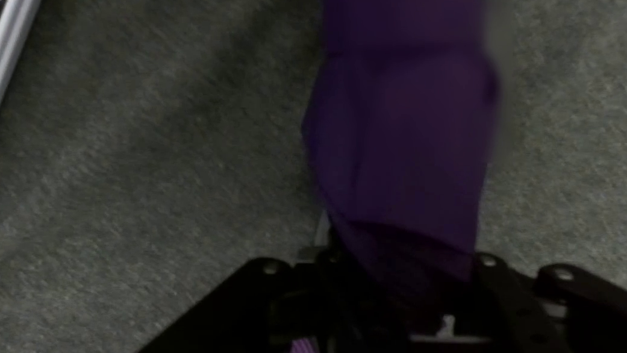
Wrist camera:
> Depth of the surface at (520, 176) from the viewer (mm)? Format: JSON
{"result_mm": 183}
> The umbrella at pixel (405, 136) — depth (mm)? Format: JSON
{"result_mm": 109}
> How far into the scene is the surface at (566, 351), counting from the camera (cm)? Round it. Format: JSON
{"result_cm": 8}
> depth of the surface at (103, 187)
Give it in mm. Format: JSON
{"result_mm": 158}
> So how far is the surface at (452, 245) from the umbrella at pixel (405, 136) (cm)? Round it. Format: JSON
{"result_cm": 3}
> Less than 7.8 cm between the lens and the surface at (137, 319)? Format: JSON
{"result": false}
